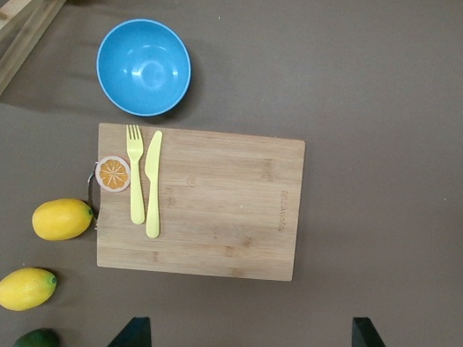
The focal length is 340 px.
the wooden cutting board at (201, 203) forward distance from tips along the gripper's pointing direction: 397 mm
